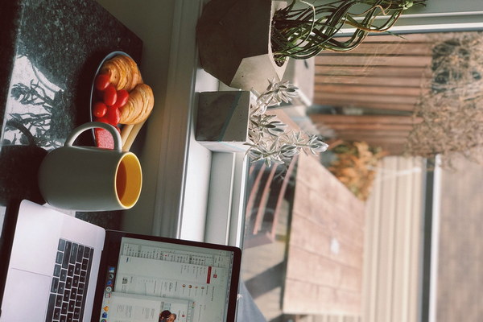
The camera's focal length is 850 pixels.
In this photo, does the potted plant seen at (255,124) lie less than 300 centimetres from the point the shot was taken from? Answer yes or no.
Yes

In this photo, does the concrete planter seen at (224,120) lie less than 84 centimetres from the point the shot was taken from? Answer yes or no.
No

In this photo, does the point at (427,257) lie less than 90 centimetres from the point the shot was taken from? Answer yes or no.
No

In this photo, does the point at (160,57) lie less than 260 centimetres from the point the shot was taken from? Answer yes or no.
Yes

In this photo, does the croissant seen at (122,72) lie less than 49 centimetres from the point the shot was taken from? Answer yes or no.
No

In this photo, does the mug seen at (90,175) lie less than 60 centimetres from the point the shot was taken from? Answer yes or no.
No

